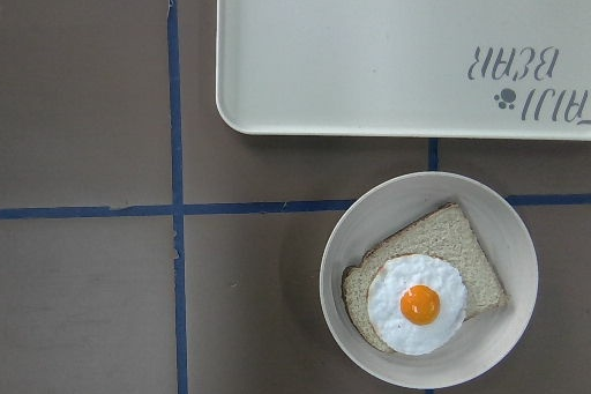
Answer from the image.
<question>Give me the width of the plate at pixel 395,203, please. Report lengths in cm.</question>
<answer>Somewhere near 19.7cm.</answer>
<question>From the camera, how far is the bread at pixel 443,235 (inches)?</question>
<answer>19.1in from the camera.</answer>
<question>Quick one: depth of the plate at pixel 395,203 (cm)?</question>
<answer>About 48.8cm.</answer>
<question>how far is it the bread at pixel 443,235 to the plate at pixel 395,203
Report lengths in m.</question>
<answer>My estimate is 0.052m.</answer>
